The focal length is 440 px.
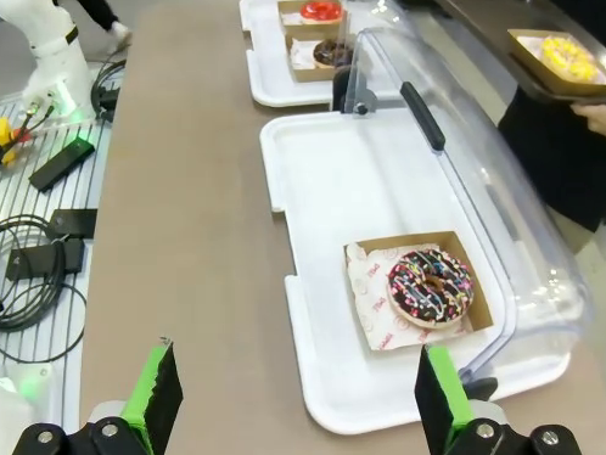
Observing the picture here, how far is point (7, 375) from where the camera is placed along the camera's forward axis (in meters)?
0.547

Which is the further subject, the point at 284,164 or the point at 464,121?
the point at 284,164

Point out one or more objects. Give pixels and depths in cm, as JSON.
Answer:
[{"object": "sprinkled donut", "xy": [431, 285], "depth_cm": 45.6}]

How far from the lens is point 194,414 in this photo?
1.341ft

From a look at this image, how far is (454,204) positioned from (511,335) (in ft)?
0.991

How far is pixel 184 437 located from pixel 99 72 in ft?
3.156

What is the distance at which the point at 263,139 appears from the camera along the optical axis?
61.8cm

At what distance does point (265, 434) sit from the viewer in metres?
0.399

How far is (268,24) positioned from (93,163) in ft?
1.564

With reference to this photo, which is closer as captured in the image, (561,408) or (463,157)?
(463,157)

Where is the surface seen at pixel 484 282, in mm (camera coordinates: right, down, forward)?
(216, 64, 493)

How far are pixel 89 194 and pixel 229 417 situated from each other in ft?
1.867

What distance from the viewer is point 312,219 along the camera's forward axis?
0.556 m

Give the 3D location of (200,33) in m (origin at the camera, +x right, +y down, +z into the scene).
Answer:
(-0.218, -0.423, 0.882)

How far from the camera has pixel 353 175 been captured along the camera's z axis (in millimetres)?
603

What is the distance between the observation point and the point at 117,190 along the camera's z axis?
0.597 m

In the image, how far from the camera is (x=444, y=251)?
0.505 m

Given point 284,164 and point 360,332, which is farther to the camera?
point 284,164
